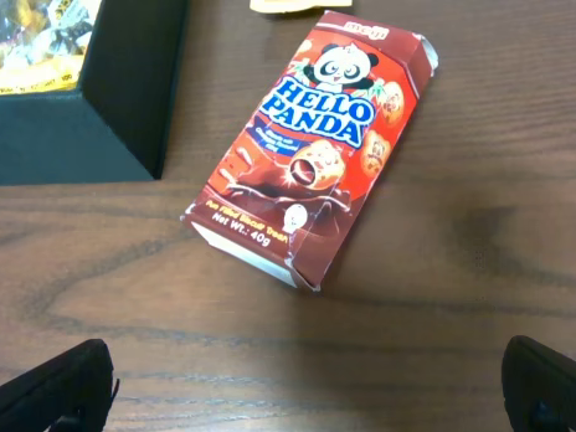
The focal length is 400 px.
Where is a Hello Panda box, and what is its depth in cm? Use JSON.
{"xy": [274, 209], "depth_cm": 17.8}
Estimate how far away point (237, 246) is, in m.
0.179
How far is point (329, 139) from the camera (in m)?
0.186
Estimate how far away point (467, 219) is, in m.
0.213
